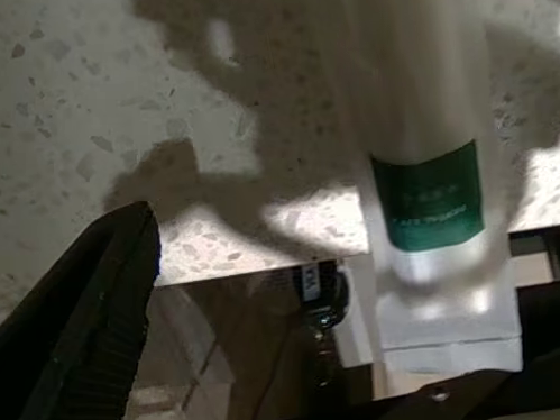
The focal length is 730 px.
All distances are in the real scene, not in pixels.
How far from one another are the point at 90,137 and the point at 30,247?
0.043m

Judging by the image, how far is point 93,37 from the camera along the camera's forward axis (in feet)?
0.548

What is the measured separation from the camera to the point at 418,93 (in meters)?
0.151

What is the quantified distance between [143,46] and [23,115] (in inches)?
1.42

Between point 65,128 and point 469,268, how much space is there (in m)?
0.105

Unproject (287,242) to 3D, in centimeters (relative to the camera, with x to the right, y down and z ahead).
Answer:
(0.3, 0.9, 20.0)

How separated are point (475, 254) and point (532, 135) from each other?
3.2 cm

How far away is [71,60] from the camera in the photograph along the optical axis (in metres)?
0.170

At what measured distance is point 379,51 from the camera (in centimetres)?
14.6

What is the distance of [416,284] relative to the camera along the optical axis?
7.50 inches

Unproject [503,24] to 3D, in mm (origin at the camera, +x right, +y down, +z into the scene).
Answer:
(48, -39, 157)

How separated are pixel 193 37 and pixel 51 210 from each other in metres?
0.064

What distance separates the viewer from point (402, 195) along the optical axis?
0.168 metres

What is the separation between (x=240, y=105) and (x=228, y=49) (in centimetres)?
1.4

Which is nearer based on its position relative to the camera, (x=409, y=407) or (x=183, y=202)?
(x=183, y=202)

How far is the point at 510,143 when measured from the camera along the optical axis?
17.5 centimetres

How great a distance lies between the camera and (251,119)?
0.580ft

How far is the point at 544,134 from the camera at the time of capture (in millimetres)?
173

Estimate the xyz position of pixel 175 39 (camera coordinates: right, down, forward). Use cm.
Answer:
(-2.2, -3.7, 16.6)

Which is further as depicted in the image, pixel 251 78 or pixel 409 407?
pixel 409 407
